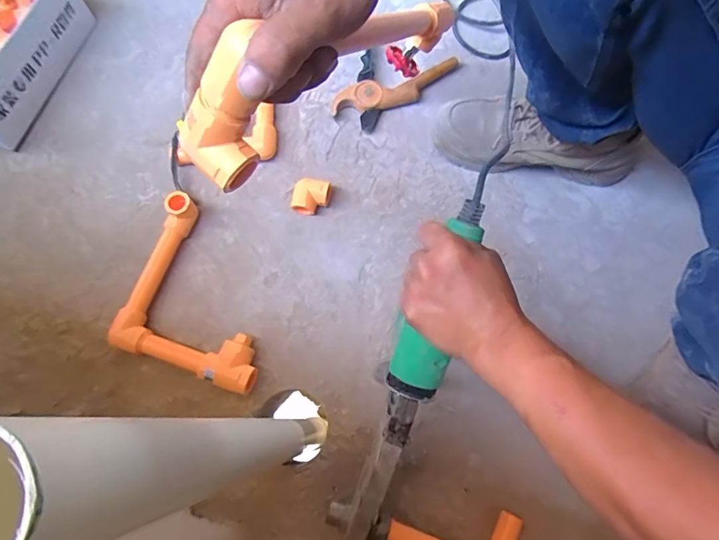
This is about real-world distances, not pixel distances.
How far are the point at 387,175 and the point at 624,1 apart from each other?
15.52 inches

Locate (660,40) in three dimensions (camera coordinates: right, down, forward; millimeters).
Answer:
(221, -169, 334)

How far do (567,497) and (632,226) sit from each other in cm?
36.8

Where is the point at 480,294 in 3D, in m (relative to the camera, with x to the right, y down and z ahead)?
(0.097, 0.020, 0.365)

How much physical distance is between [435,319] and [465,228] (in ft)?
0.269

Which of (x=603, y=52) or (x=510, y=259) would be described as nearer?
(x=603, y=52)

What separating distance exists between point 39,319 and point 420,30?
2.014 feet

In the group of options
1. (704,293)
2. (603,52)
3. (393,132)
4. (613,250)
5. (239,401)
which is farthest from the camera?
(393,132)

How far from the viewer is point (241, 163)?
11.16 inches

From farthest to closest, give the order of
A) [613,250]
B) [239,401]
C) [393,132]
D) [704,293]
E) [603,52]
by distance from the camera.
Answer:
[393,132]
[613,250]
[239,401]
[603,52]
[704,293]

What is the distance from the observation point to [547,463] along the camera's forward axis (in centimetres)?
54.1

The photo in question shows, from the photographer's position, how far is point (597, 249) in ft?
2.062

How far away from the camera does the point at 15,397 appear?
0.579 m

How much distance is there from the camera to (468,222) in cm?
39.3

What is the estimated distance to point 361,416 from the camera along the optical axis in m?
0.565

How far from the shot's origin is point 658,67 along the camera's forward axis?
361 mm

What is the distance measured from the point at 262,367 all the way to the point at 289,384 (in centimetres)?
4.2

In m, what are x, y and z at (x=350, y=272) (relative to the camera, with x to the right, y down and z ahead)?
(-0.012, 0.003, 0.629)

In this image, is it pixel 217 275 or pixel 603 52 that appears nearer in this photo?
pixel 603 52

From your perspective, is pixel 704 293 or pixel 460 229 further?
pixel 460 229

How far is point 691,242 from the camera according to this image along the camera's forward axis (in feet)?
2.031

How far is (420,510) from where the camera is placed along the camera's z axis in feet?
1.763

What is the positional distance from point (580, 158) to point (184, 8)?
0.685 meters
